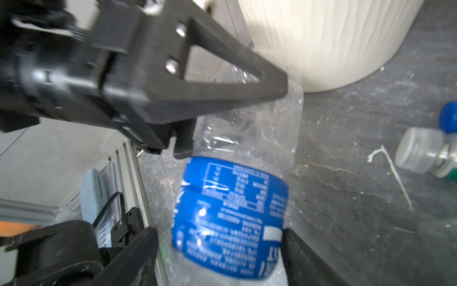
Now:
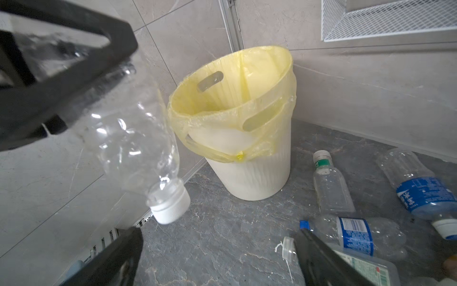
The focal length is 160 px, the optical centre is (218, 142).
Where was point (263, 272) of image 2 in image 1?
[343, 190]
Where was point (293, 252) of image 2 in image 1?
[442, 156]
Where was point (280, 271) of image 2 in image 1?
[382, 190]
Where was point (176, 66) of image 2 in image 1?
out of view
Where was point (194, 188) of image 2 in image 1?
hidden
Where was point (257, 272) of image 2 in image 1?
[330, 190]
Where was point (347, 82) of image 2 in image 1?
out of view
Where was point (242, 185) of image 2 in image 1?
[312, 48]
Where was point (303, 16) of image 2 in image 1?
out of view
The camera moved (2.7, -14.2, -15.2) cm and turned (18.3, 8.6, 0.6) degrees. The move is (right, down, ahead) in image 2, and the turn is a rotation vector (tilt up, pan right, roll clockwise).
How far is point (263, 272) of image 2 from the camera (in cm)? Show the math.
In image 1: (343, 190)
Lens distortion: small, but non-square pixels can throw off triangulation
Depth ≈ 33.9 cm
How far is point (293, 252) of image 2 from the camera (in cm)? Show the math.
In image 1: (442, 156)
Lens distortion: small, but non-square pixels can throw off triangulation
Depth ≈ 30.6 cm
